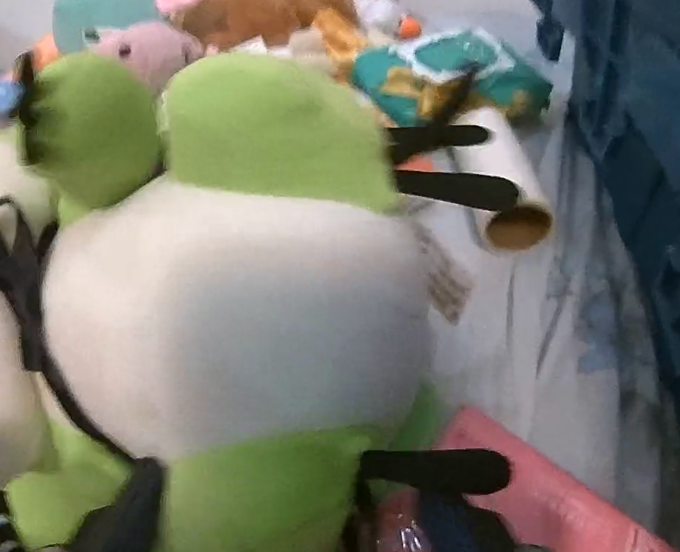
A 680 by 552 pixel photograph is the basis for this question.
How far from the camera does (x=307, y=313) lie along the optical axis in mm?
98

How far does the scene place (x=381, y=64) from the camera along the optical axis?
1.019 feet

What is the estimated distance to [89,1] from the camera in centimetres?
26.4

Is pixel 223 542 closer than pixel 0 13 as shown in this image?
Yes

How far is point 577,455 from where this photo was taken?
0.176 meters

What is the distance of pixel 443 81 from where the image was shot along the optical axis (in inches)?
11.45

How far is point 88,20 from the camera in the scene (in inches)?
10.42

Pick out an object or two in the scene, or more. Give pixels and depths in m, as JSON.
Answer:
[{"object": "pink packet", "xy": [545, 521], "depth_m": 0.112}, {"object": "green frog plush", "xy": [230, 323], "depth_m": 0.094}]

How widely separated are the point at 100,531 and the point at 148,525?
0.014 meters

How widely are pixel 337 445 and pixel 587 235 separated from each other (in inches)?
9.15

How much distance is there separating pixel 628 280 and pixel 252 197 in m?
0.234

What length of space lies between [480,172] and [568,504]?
18.4 cm

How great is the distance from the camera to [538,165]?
0.300 m

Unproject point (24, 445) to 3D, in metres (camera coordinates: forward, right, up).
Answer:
(0.100, -0.090, -0.046)

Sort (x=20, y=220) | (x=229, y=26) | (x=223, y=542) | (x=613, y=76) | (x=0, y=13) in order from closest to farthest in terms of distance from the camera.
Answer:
(x=223, y=542)
(x=20, y=220)
(x=613, y=76)
(x=229, y=26)
(x=0, y=13)

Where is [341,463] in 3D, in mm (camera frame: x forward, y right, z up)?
(99, 1, -43)

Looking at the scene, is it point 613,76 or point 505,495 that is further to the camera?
point 613,76

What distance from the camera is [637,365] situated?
200 millimetres
